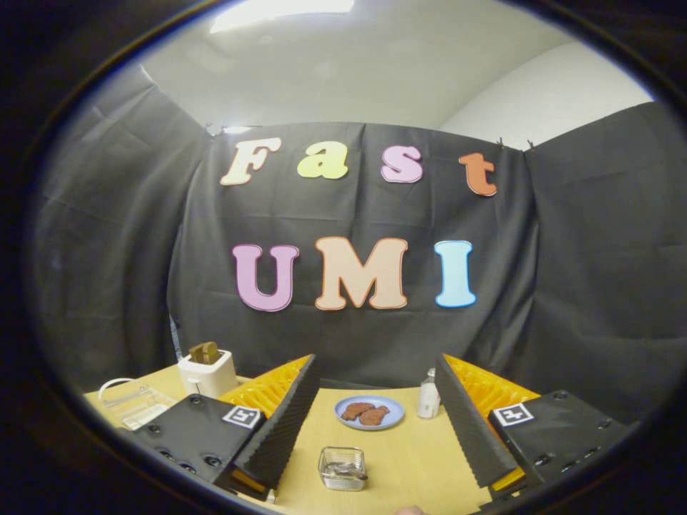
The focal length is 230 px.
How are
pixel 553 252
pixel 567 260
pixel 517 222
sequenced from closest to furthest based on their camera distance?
pixel 567 260 < pixel 553 252 < pixel 517 222

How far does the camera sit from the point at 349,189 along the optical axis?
0.949 m

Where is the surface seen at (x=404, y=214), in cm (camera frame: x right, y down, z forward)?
(24.1, -20.2, 90.4)

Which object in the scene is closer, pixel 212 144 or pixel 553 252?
pixel 553 252

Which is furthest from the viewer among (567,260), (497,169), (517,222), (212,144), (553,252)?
(212,144)

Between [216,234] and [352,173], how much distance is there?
0.672m

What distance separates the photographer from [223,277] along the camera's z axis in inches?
35.24

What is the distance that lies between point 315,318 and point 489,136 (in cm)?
180.1

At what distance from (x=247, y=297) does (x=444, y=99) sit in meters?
2.517

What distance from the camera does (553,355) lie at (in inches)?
21.23

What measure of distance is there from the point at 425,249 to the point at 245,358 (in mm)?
896

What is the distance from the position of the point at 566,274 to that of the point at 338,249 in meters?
0.902

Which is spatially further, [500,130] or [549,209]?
[500,130]

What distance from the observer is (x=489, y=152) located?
91.6 cm

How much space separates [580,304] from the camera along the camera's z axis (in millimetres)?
485

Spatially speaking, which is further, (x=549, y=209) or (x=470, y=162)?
(x=470, y=162)

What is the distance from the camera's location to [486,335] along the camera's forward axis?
74.1cm

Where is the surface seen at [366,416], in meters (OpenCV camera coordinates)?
(0.041, 0.494, 0.494)

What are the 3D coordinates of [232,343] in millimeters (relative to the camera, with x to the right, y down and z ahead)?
(-477, 397, 841)

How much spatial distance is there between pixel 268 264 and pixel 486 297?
860 mm

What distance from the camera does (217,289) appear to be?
88.7 cm

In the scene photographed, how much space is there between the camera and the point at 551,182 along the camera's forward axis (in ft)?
2.193

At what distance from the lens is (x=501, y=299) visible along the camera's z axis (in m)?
0.757
